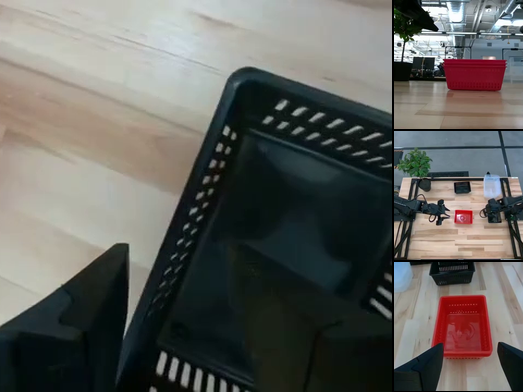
Estimate, in the real 3D scene, the distance from the spot at pixel (170, 145) to the black basket at (315, 208).
Answer:
The 3D distance between the spot at pixel (170, 145) and the black basket at (315, 208) comes to 0.077 m.
Is the black basket at (315, 208) in excess of 0.4 m from the lens? (yes/no)
Answer:
No
How far away from the viewer does the spot at pixel (155, 143) sit?
Answer:
The distance between the lens and the spot at pixel (155, 143) is 0.183 m.
What's the depth of the spot at pixel (358, 88) in this frame?
Answer:
Along the camera's viewing axis, the spot at pixel (358, 88) is 0.173 m out.
How much distance separates the camera from the spot at pixel (90, 88)?
Answer:
In camera coordinates, the spot at pixel (90, 88) has a depth of 0.180 m.
Between the spot at pixel (155, 143) and the spot at pixel (90, 88), how far is it?
Answer:
The segment joining the spot at pixel (90, 88) and the spot at pixel (155, 143) has a length of 0.044 m.
Check whether the distance from the camera to the spot at pixel (71, 43) is below 0.24 m. (yes/no)
Answer:
Yes
